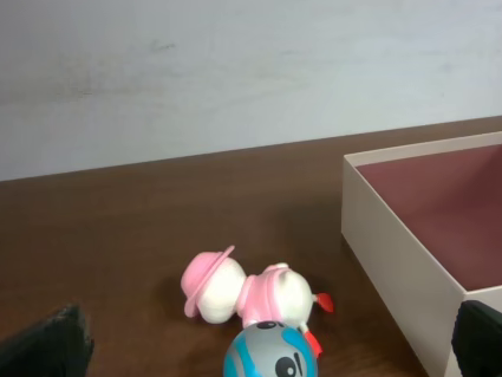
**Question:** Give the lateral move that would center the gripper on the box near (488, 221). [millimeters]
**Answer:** 230 mm to the right

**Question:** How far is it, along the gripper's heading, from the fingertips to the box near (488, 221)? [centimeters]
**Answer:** 28.5 cm

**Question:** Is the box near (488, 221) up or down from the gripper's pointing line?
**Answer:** down

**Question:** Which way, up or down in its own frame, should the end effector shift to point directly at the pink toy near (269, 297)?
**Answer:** down

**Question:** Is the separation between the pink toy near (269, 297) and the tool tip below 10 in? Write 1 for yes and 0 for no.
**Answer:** 1

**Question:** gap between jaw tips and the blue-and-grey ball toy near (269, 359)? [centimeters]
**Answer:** 14.0 cm

